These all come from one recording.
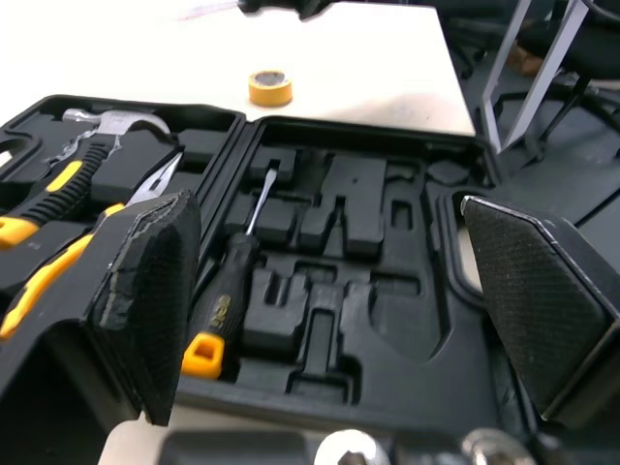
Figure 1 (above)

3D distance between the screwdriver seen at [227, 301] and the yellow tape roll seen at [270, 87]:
27cm
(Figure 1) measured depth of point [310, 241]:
24cm
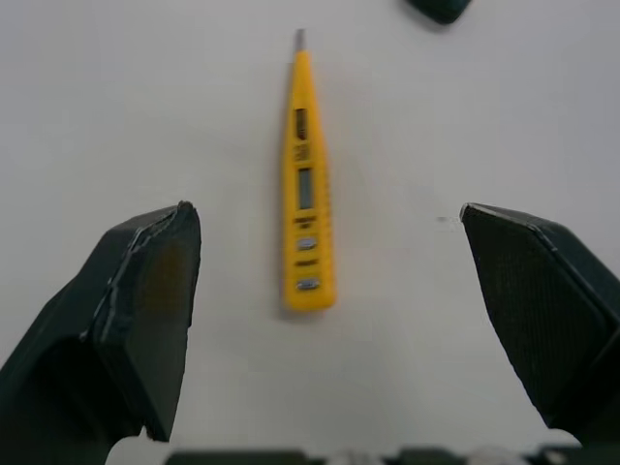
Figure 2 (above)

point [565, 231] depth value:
7cm
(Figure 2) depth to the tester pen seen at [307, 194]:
14cm
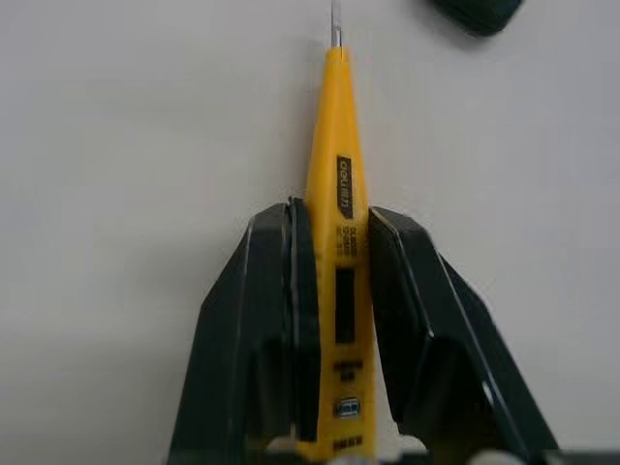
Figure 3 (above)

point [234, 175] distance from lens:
10cm
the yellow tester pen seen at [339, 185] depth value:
9cm
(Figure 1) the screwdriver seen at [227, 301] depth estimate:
19cm
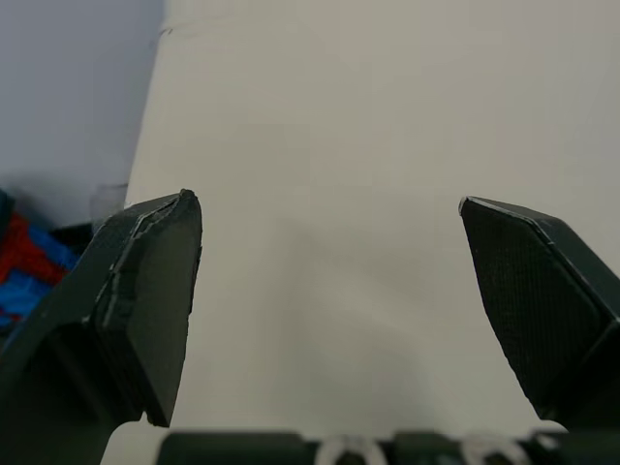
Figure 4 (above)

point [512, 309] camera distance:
8cm
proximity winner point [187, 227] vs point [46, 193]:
Point [187, 227]
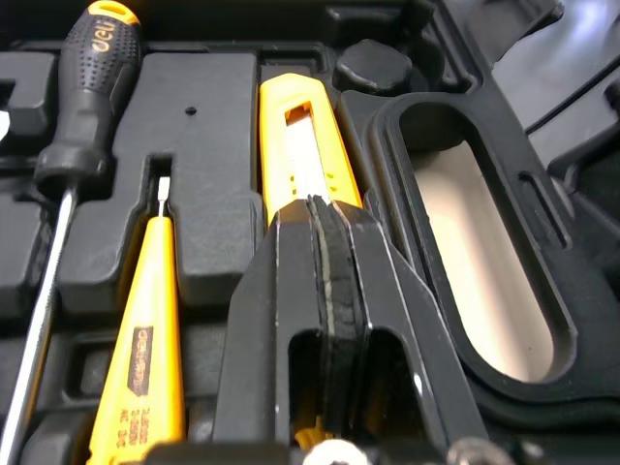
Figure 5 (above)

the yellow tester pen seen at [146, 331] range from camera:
8cm
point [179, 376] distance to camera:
8cm
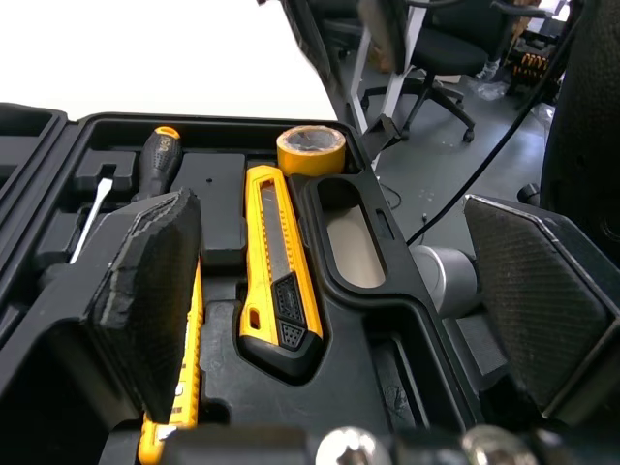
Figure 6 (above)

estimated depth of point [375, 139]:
27cm
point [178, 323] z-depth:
8cm
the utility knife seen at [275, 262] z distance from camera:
20cm
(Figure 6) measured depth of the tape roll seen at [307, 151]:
25cm
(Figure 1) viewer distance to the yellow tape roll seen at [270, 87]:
39cm
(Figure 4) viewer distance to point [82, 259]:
6cm
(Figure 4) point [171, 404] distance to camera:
7cm
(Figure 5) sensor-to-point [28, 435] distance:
8cm
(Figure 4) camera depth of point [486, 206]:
9cm
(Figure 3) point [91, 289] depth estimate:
9cm
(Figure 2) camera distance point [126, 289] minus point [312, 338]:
-6cm
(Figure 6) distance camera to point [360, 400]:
15cm
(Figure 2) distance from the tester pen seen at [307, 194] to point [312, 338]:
5cm
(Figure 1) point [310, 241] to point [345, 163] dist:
9cm
